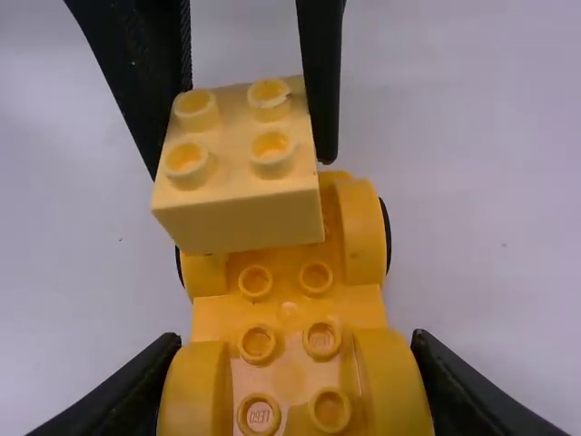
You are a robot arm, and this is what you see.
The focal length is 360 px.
Calculate the end-effector-frame translation, excluding approach, that aligns the gripper with the black wheel located at (388, 234).
=> Right: 2.7 cm, then up: 2.5 cm
1 cm forward along the gripper axis — would that still leave it short of the black wheel located at (388, 234)? Return a boolean.
=> True
